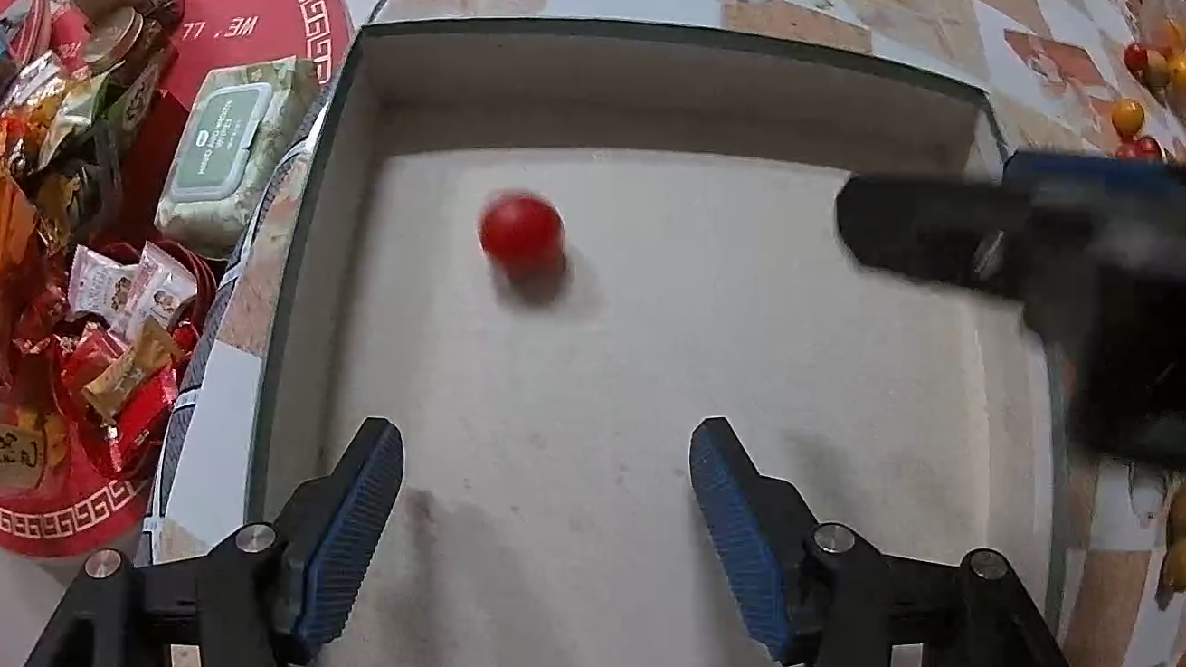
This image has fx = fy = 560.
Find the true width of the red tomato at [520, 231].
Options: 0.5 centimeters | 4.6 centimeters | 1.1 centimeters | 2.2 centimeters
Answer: 2.2 centimeters
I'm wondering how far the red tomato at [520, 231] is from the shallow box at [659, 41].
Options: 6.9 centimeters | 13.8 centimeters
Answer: 6.9 centimeters
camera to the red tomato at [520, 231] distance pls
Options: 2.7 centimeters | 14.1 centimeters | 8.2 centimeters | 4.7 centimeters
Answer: 14.1 centimeters
